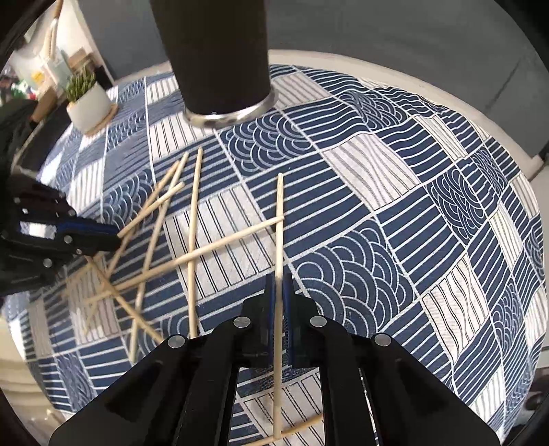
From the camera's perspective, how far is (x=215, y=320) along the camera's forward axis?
0.421 feet

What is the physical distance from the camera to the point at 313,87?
226mm

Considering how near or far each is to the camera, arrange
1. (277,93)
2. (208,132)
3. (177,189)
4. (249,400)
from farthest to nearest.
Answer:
(277,93) > (208,132) > (177,189) > (249,400)

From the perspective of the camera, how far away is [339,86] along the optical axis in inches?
8.87

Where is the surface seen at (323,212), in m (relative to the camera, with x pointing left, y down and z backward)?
(-0.038, -0.012, -0.156)

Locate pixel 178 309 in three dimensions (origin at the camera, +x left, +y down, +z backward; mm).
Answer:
(67, 57, -132)

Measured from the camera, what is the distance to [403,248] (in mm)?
140

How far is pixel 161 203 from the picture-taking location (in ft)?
0.546

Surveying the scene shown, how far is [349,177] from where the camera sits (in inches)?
6.57

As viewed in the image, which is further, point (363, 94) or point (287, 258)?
point (363, 94)

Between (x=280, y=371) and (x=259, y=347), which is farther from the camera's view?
(x=280, y=371)

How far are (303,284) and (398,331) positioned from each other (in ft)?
0.260

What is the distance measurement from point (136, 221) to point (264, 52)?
0.661 feet

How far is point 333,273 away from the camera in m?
0.137

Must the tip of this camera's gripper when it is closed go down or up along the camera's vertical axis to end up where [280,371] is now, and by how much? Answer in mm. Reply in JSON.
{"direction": "down", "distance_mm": 54}

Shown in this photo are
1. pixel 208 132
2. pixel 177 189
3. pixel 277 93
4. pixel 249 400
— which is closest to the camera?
pixel 249 400

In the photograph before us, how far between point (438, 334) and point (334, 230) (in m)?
0.123

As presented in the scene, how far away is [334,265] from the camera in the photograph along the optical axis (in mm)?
140

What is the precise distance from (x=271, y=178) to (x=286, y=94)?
135 millimetres

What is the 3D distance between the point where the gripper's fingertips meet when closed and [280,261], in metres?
0.018

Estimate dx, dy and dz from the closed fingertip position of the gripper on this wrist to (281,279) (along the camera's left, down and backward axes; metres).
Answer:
(-0.004, -0.004, -0.005)

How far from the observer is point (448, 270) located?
12.9cm

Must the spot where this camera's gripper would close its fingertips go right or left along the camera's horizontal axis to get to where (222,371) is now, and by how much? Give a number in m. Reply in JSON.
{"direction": "left", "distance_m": 0.017}

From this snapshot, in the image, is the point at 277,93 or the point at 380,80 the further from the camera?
the point at 380,80

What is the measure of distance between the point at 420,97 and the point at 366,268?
11.53 inches

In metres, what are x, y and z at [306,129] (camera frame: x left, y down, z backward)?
(-0.033, -0.099, -0.193)

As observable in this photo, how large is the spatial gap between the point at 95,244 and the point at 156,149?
0.408 ft
